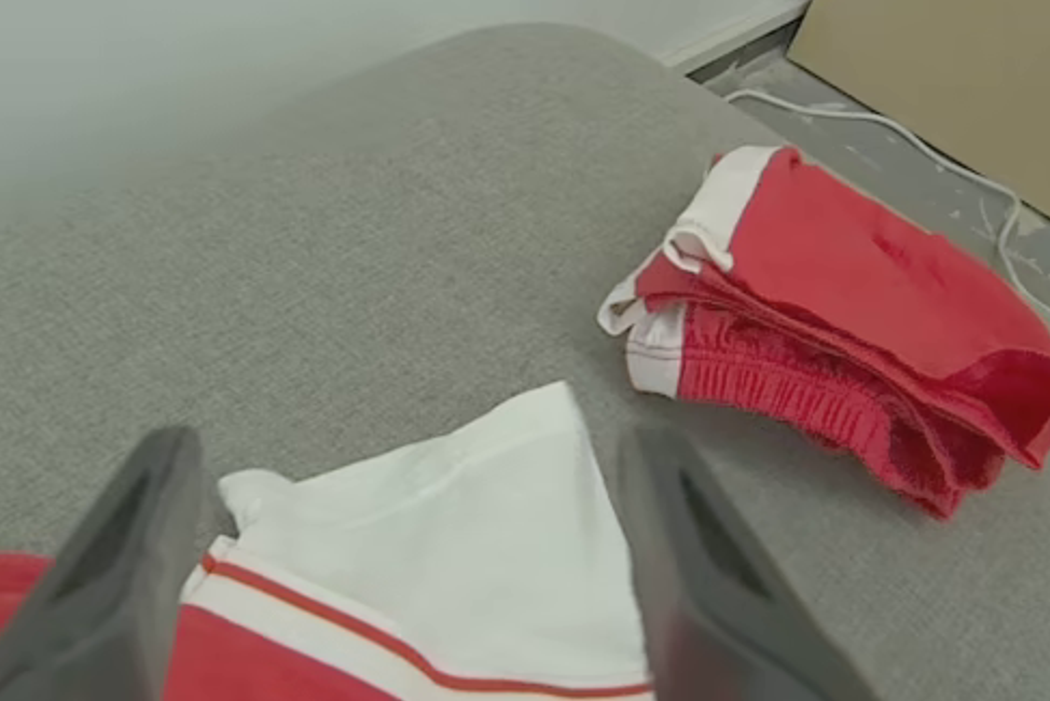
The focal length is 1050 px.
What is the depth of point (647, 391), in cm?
37.5
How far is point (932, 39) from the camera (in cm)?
114.7
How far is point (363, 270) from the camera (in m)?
0.401
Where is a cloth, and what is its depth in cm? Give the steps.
Pixel: (807, 315)
Endpoints: (665, 238), (1043, 463)
Size in pixels = sqrt((1043 - 665)^2 + (463 - 238)^2) = 440 px
Real size: about 13.9 cm
Depth = focal length * real size / size in pixels = 1050 * 13.9 / 440 = 33.2 cm
